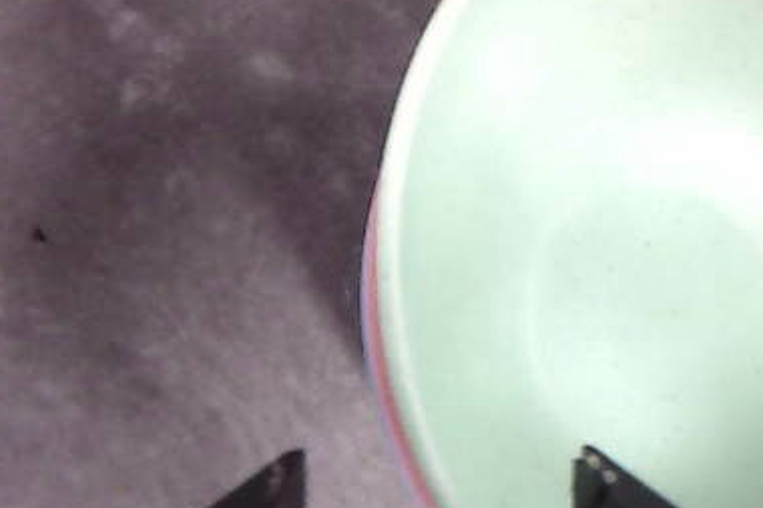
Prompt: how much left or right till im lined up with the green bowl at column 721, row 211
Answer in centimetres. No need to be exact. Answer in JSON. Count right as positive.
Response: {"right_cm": 7}

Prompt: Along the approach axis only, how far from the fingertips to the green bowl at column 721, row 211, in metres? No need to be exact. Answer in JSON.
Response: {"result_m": 0.11}

